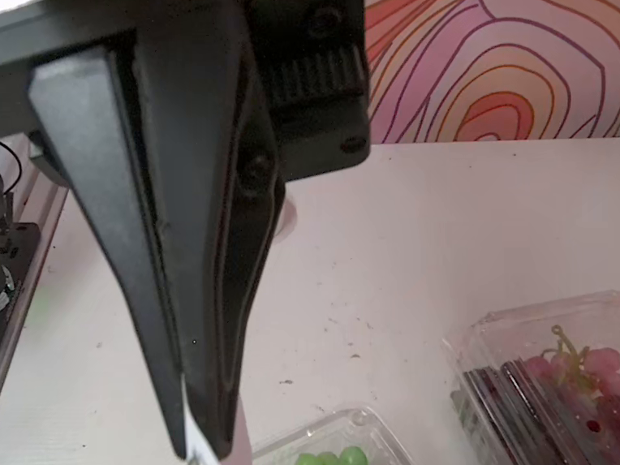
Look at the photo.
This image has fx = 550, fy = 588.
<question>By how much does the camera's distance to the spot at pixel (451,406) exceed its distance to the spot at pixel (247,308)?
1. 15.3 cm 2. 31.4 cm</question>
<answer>2. 31.4 cm</answer>
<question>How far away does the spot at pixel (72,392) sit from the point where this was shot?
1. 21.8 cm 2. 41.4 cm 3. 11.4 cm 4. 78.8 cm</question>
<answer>2. 41.4 cm</answer>
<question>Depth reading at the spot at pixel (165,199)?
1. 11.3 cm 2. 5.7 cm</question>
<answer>1. 11.3 cm</answer>
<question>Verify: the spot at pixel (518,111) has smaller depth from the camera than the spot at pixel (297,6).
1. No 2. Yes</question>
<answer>1. No</answer>
